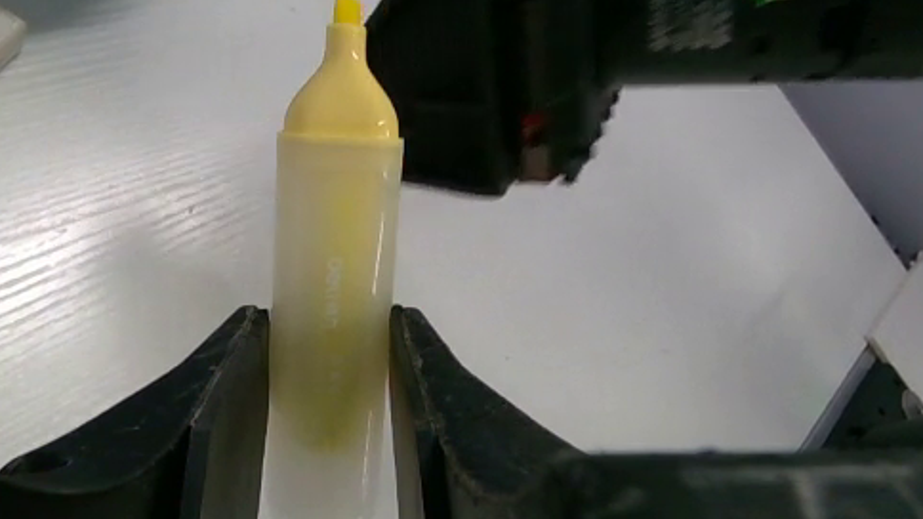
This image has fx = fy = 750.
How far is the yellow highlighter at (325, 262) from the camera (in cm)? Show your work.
Physical span ≈ 2.2 cm
Endpoints: (275, 260), (393, 265)
Span in pixels = √((393 - 275)² + (265 - 260)²) = 118 px
Depth = focal length × physical span / span in pixels = 750 × 2.2 / 118 = 14.0 cm
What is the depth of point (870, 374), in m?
0.505
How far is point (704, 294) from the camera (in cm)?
45.4
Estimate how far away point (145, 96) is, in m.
0.312
